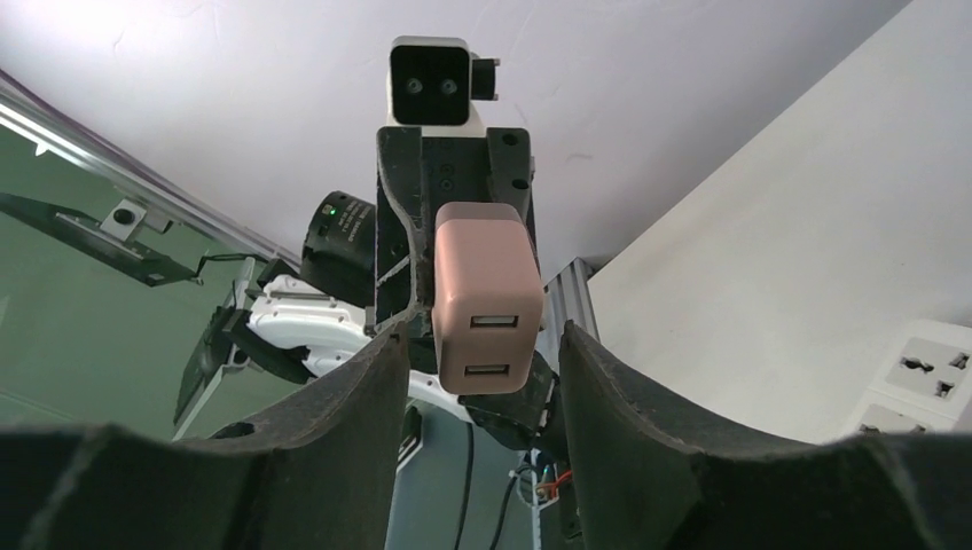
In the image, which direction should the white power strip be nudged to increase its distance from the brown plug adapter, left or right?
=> Right.
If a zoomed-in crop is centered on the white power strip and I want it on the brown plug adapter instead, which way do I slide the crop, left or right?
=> Left.
